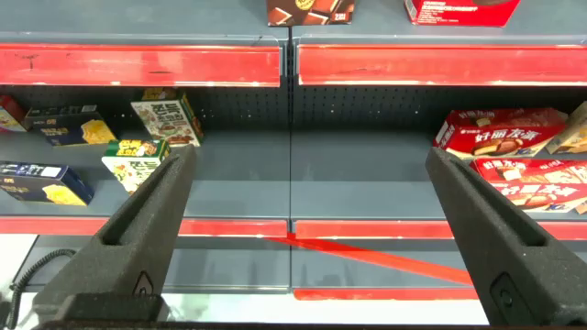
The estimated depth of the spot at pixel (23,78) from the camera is 13 inches.
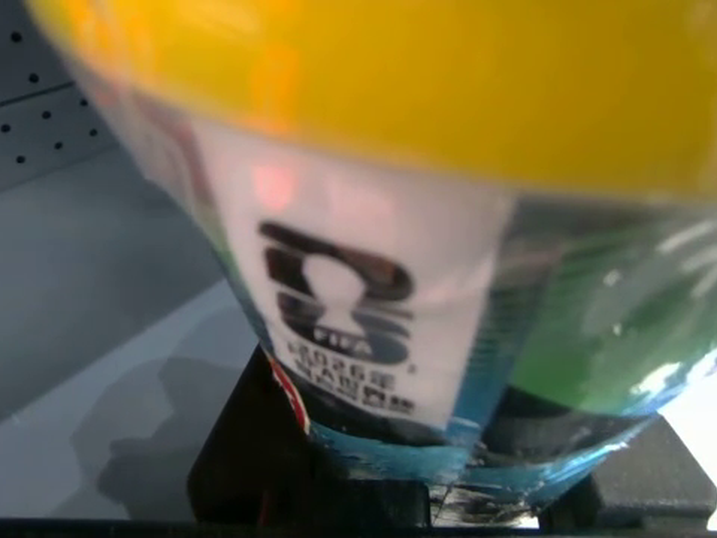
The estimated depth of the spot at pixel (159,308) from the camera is 12 inches.
